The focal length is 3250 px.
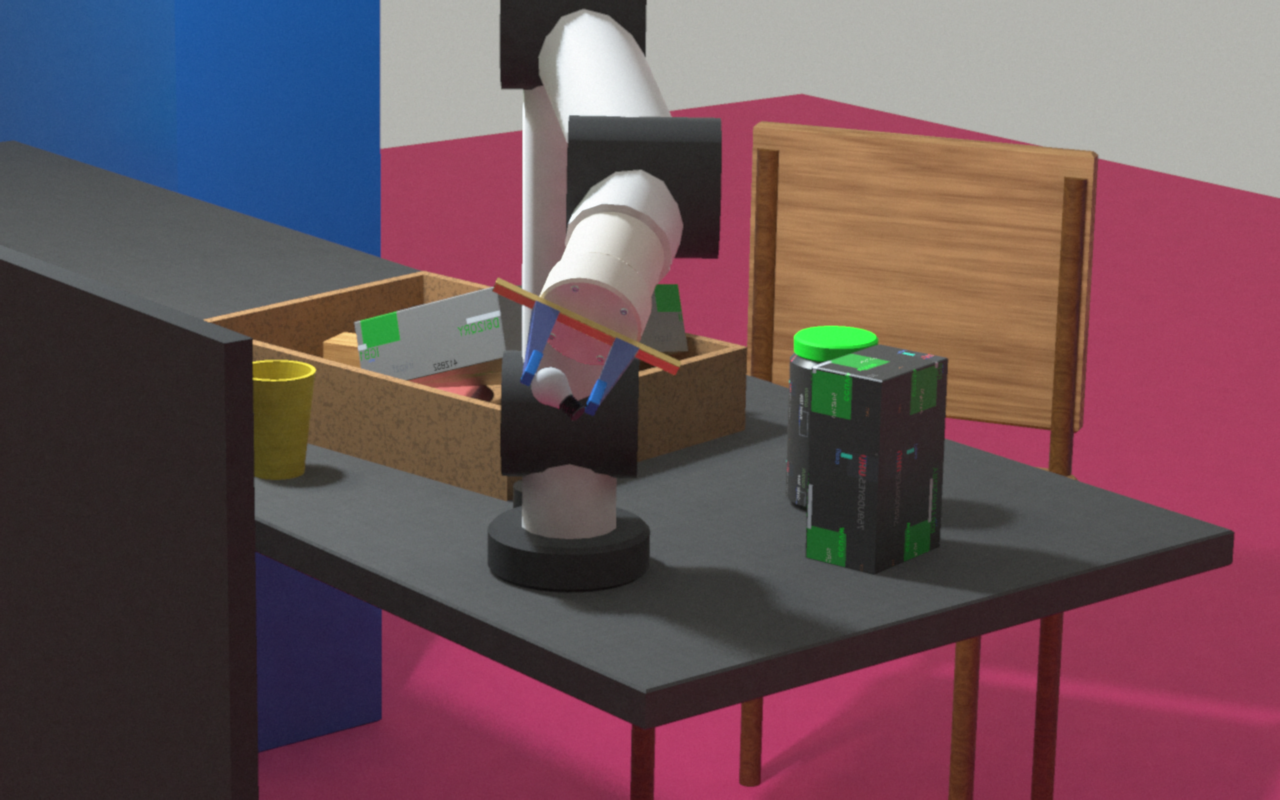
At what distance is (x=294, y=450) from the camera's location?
105.28 inches

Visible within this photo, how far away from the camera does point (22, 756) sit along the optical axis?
2210 mm

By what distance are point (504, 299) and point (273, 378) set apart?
0.205m

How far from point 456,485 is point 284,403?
0.155m

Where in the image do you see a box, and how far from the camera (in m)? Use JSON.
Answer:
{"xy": [876, 458], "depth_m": 2.443}

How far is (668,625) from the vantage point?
234.8cm

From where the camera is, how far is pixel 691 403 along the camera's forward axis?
109.64 inches

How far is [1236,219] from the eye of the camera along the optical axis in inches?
295.55

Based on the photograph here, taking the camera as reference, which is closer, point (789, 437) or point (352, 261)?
point (789, 437)

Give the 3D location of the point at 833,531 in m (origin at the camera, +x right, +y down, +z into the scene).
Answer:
(0.148, 0.100, 2.482)

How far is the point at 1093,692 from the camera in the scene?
4.483m

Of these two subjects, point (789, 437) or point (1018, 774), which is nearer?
point (789, 437)

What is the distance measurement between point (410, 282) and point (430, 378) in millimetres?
317

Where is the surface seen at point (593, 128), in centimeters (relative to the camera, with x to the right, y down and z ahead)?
(-3.1, -17.9, 214.6)

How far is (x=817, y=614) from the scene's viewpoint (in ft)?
7.800

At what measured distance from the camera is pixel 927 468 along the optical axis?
2501mm

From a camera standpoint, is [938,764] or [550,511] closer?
[550,511]

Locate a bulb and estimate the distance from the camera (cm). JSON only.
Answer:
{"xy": [556, 392], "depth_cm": 199.9}

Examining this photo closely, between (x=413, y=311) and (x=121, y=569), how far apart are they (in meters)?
0.715
